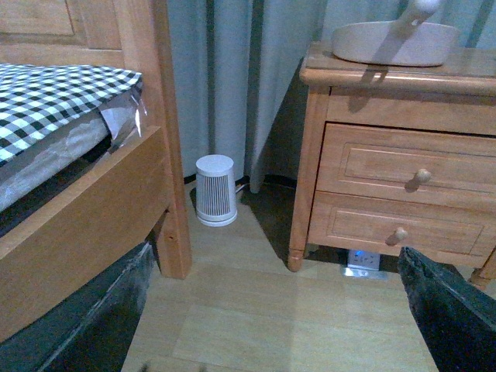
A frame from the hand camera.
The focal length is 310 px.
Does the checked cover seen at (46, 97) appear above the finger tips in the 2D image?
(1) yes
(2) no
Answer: 1
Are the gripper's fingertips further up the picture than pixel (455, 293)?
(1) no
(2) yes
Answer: 2
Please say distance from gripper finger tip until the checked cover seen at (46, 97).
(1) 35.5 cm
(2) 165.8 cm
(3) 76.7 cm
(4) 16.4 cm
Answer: 1
